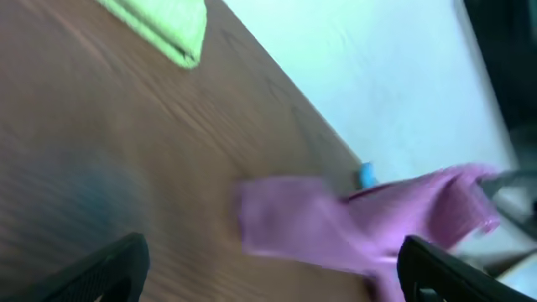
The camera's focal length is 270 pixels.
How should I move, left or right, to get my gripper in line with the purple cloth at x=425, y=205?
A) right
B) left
A
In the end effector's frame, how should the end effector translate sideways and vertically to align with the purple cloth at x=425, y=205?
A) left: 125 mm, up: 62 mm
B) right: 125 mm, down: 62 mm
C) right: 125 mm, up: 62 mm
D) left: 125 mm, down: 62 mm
B
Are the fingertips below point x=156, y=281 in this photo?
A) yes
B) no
B
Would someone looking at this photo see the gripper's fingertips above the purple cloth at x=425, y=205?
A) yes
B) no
B
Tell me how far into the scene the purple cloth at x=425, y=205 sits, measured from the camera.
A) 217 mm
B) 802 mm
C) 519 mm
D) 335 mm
A
